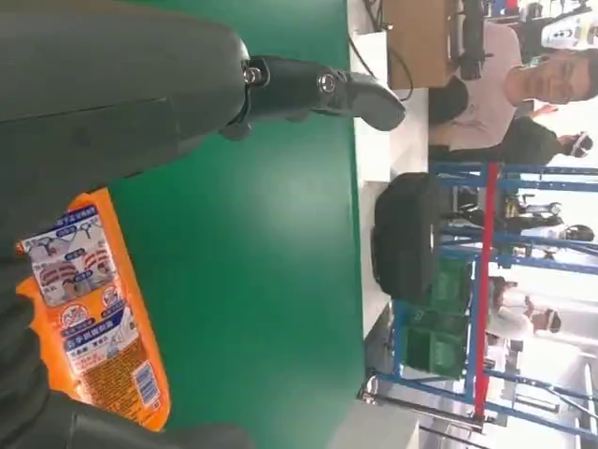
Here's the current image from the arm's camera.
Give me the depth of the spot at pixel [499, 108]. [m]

1.39

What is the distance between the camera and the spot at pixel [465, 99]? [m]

1.40

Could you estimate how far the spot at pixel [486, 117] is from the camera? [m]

1.41

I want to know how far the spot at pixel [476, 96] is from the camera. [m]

1.38

